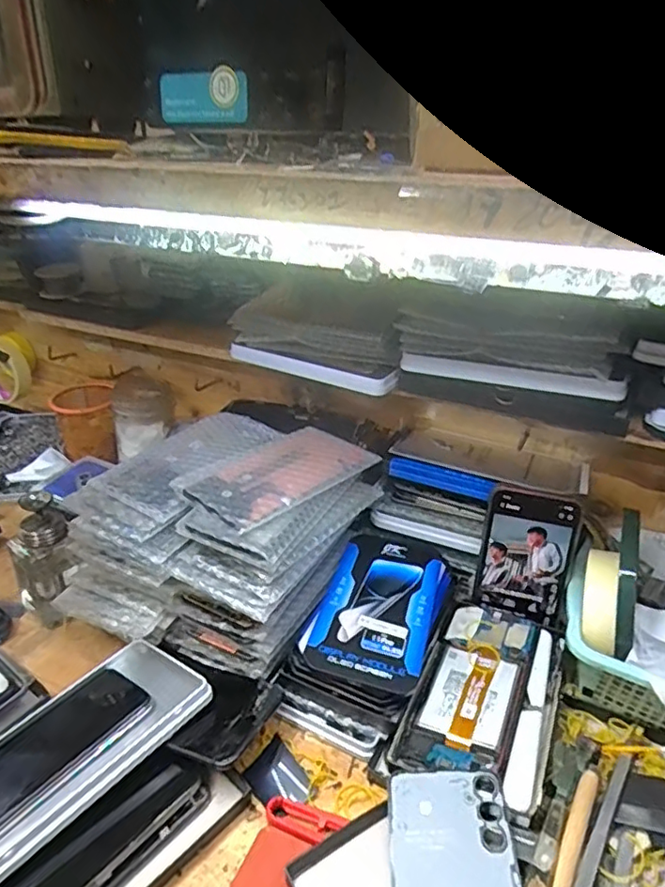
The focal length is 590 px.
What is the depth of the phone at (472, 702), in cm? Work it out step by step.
Edge pixels: (487, 609), (442, 770)
Actual size across the view ≈ 13.2 cm
Apparent size = √((487 − 442)² + (770 − 609)²) = 167 px
Depth = focal length × actual size ÷ apparent size = 590 × 13.2 ÷ 167 = 46.6 cm
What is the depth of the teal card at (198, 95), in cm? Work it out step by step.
Edge pixels: (159, 95), (248, 95)
Actual size across the view ≈ 5.1 cm
Apparent size = 248 − 159 = 89 px
Depth = focal length × actual size ÷ apparent size = 590 × 5.1 ÷ 89 = 33.8 cm
